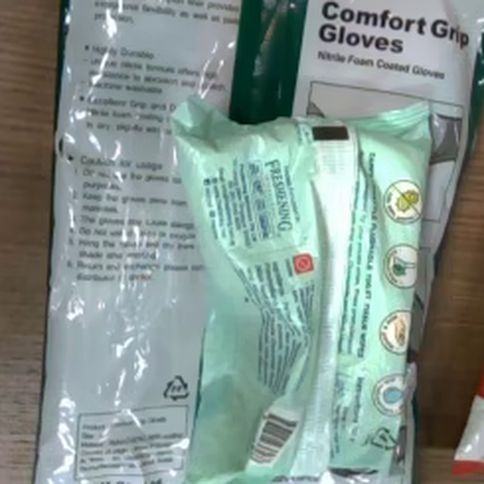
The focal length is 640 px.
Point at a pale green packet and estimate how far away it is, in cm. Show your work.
Pixel: (301, 184)
Endpoints: (302, 117), (302, 475)
Size in pixels = 475 - 117 = 358 px
Real size ≈ 10.9 cm
Distance = focal length * real size / size in pixels = 640 * 10.9 / 358 = 19.5 cm
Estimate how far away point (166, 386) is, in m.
0.202
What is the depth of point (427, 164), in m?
0.196
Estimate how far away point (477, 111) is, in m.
0.217
